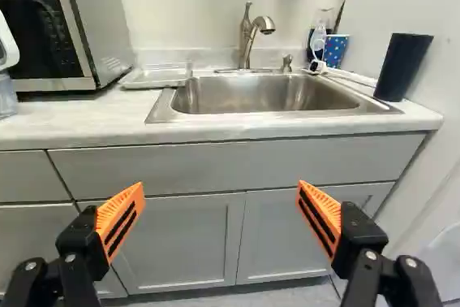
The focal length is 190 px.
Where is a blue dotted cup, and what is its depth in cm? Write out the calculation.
Pixel: (336, 45)
Opposite edges: (325, 48), (345, 52)
Span in the image = sqrt((345 - 325)^2 + (52 - 48)^2) = 20 px
Real span ≈ 8.0 cm
Depth = focal length * real span / span in the image = 190 * 8.0 / 20 = 76.0 cm
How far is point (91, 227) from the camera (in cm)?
11.5
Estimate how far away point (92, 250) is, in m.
0.111
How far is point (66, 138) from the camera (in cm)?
40.4
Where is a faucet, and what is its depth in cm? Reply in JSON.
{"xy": [264, 24], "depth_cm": 60.6}
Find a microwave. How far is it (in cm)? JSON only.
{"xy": [62, 8], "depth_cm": 44.1}
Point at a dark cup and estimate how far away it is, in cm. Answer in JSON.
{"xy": [408, 47], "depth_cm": 46.4}
